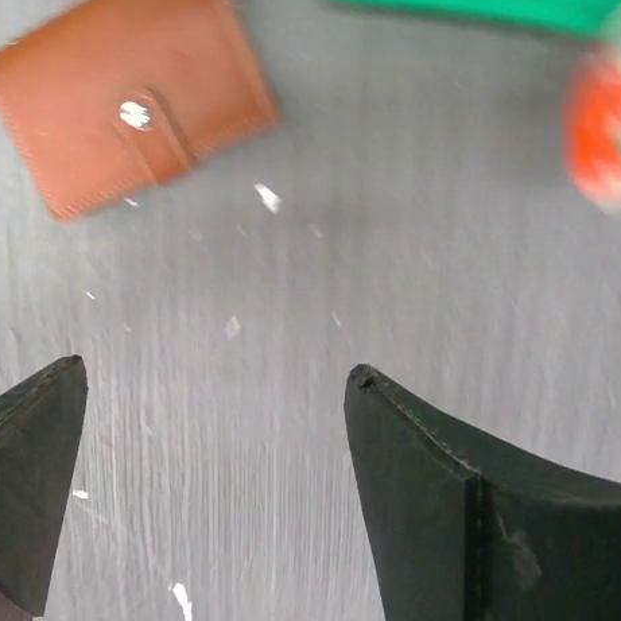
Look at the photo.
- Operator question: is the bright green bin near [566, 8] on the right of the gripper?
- yep
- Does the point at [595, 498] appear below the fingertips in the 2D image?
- yep
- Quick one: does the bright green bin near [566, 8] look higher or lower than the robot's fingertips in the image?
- higher
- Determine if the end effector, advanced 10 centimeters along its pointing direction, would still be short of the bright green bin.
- yep
